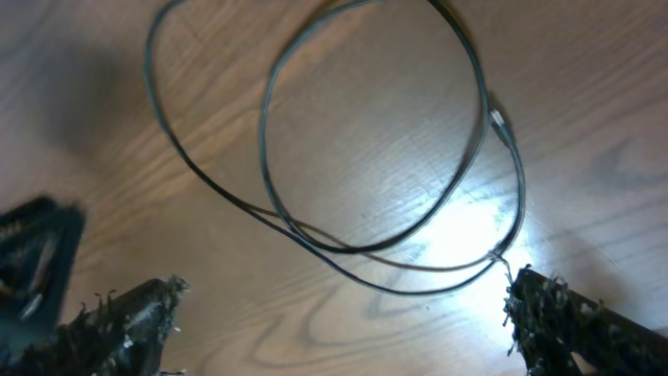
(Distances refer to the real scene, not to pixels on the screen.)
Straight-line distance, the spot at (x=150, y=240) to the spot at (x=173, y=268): 4 centimetres.
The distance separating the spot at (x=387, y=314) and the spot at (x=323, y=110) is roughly 22 centimetres.
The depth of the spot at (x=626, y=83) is 23 centimetres.
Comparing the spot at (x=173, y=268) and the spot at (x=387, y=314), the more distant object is the spot at (x=173, y=268).
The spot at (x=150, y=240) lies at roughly 40 centimetres from the camera.
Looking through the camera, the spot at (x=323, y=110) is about 29 centimetres away.
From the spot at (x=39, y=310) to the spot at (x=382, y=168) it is 26 centimetres.
